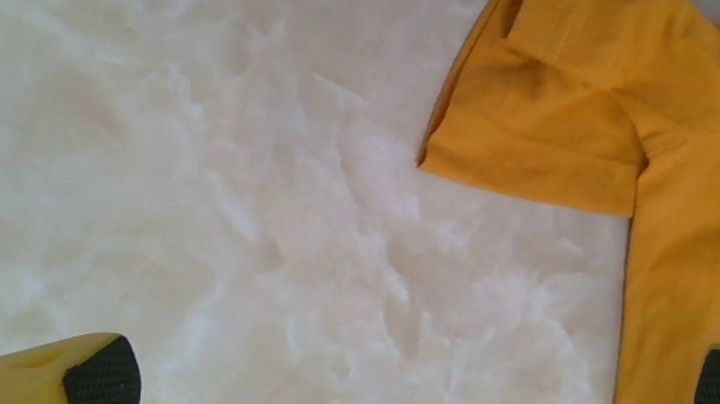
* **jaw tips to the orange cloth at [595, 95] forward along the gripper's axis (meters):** 0.17
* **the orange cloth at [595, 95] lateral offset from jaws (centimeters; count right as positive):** +8
